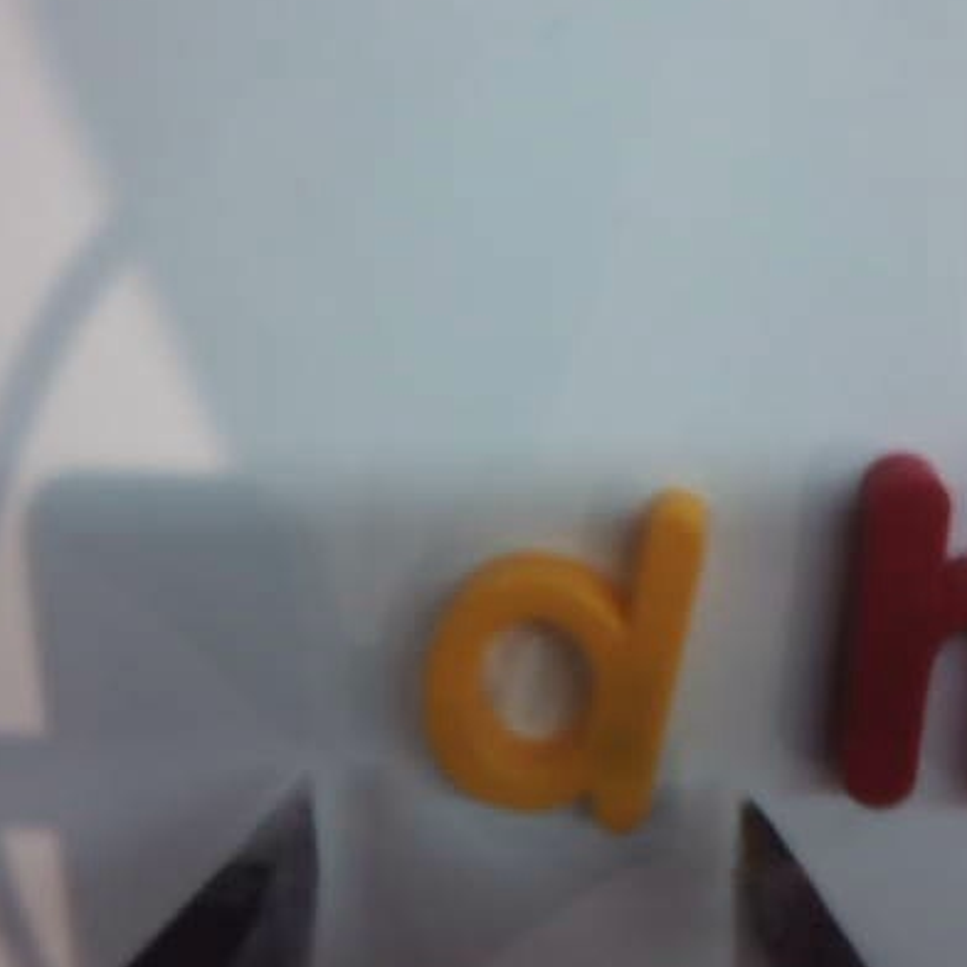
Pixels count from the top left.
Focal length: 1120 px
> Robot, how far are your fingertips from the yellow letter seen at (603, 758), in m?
approx. 0.012 m
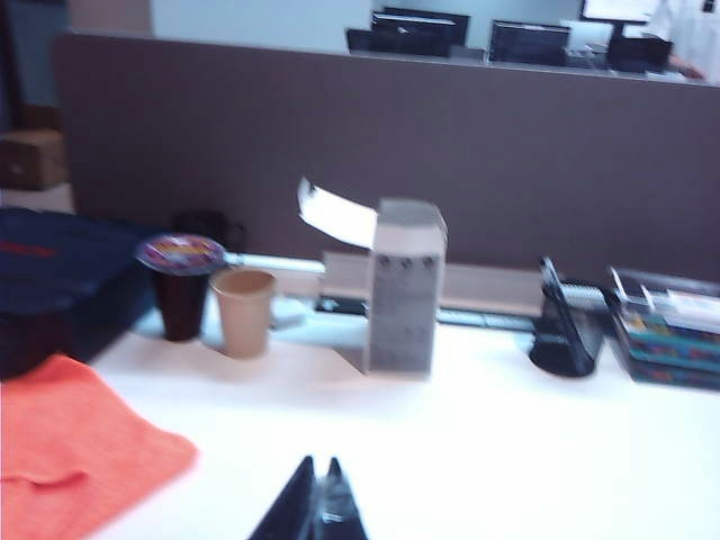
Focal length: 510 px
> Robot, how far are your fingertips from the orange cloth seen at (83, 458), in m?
approx. 0.445 m
